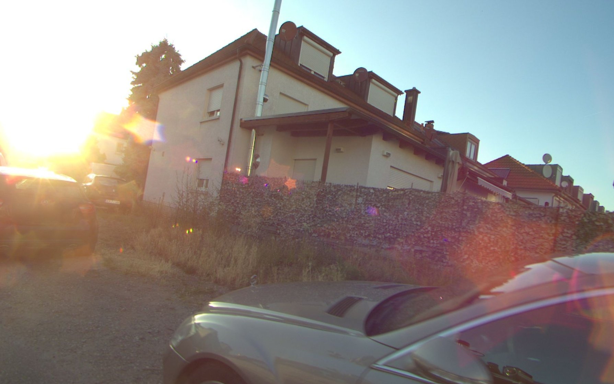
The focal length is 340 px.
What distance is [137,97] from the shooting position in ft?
68.6

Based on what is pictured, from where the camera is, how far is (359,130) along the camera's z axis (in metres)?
8.81

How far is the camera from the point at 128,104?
21.1m

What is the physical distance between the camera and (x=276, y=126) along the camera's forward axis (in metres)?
9.96

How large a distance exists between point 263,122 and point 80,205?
18.3 ft

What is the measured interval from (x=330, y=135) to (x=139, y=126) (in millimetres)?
16259

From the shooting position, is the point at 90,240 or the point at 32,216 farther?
the point at 90,240

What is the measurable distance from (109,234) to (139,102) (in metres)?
13.8

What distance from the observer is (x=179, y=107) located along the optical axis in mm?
15232

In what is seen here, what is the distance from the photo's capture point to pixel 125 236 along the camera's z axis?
917 cm

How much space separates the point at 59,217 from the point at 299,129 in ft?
20.0

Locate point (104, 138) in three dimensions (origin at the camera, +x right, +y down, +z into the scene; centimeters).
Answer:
(-2010, -509, 3432)

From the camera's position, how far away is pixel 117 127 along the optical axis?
1444 inches

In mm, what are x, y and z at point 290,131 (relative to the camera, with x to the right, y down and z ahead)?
(-512, -1743, 10306)

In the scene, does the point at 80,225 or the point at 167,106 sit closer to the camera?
the point at 80,225

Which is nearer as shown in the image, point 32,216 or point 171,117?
point 32,216

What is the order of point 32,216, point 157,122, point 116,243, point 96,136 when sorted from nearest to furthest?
point 32,216, point 116,243, point 157,122, point 96,136

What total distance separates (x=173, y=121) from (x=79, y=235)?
35.7 ft

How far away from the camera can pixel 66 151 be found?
1160 inches

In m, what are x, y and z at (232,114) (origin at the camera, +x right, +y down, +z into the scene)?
(-2.54, -2.53, 11.62)

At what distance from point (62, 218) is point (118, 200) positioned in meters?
8.41

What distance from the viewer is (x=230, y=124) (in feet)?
37.9

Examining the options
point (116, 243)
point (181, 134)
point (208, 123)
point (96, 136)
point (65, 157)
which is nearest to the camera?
point (116, 243)
